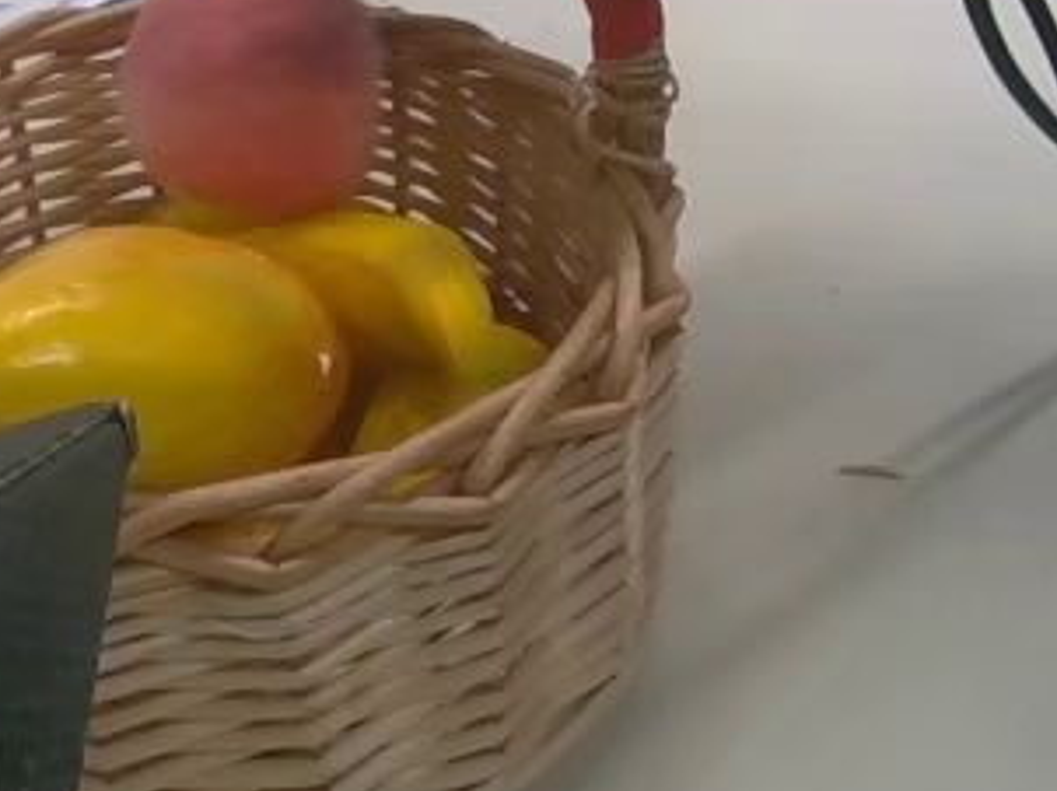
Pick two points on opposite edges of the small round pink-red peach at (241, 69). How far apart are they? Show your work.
True span ≈ 5.7 cm
Opposite edges: (129, 35), (377, 110)
Span in the image = √((377 - 129)² + (110 - 35)²) = 259 px
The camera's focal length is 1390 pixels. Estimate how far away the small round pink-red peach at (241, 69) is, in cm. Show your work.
Depth = focal length · true span / span in the image = 1390 · 5.7 / 259 = 30.6 cm
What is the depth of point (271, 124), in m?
0.301
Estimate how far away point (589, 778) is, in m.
0.270
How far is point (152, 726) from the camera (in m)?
0.216
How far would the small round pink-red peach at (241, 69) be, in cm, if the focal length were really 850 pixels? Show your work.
Depth = focal length · true span / span in the image = 850 · 5.7 / 259 = 18.7 cm
